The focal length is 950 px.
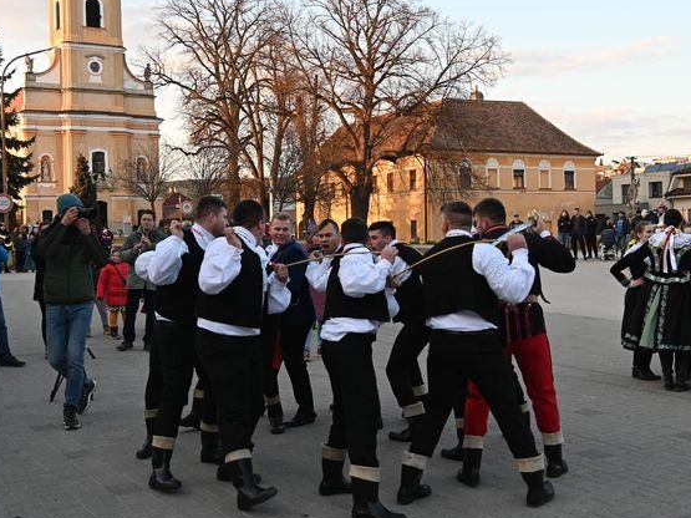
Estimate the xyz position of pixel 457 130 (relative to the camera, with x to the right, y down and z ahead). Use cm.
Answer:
(584, -671, 4905)

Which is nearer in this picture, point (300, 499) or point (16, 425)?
point (300, 499)

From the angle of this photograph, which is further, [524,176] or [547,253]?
[524,176]

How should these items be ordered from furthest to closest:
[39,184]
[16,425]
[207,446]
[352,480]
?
[39,184]
[16,425]
[207,446]
[352,480]

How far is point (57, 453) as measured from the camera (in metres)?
7.46

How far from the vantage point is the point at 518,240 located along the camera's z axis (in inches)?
233

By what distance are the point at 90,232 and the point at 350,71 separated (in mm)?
40505

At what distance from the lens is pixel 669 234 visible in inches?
386

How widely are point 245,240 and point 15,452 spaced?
9.36ft

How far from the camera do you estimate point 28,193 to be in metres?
72.9

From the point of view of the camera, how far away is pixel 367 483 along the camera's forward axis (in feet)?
18.6

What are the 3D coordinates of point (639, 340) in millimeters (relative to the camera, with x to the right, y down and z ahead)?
(3098, 858, 9958)

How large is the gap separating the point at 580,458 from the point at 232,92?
45305mm

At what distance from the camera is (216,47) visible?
51.2 meters

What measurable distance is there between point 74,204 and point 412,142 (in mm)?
41975

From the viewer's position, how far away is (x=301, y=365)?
28.2 feet

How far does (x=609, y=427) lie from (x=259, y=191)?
42245 mm

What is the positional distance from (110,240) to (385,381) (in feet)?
21.4

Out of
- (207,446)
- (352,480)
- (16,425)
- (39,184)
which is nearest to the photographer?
(352,480)

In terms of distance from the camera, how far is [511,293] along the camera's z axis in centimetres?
573

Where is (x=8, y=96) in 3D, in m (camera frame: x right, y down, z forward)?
(-18.09, -8.73, 51.04)

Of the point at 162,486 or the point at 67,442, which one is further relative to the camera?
the point at 67,442

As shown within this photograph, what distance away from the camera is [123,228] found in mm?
76115
